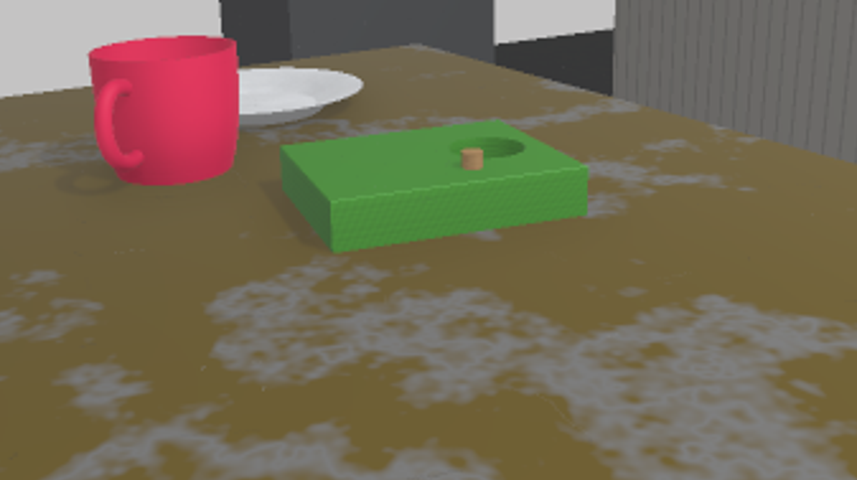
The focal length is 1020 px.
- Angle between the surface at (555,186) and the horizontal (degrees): 89°
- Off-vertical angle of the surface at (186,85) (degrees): 1°
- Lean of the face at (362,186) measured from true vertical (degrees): 88°
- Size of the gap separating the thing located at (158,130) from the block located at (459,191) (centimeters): 4.8 cm
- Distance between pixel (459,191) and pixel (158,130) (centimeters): 19.4 cm
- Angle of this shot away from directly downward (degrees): 69°
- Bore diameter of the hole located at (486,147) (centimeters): 4.3 cm
